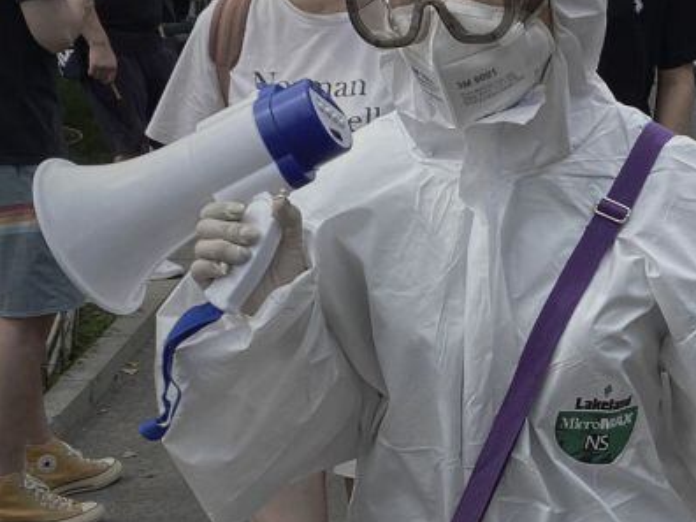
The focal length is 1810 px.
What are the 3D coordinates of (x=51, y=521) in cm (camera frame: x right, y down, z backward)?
(-92, 82, -584)

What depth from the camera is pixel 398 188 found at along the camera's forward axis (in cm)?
248

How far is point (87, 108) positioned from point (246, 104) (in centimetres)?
1440

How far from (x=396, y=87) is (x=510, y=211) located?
244 mm

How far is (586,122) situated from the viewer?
2.48 metres

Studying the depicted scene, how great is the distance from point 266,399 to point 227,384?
71 mm

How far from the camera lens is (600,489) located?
2.40 meters

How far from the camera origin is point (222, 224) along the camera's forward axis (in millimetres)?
2295

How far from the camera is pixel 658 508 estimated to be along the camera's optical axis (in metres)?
2.43

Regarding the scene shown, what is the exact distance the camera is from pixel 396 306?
2.44 m

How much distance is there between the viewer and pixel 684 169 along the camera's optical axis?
2.46 meters

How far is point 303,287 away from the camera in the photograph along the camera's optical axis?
2.40 m

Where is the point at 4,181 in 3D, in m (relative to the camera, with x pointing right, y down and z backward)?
(-1.01, -0.24, -5.50)

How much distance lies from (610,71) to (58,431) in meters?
3.13

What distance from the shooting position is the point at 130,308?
2.47 metres

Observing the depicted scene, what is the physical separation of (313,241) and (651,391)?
50 centimetres

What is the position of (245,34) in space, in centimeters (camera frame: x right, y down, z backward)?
(-22, -50, -399)

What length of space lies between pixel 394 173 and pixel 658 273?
1.28 ft
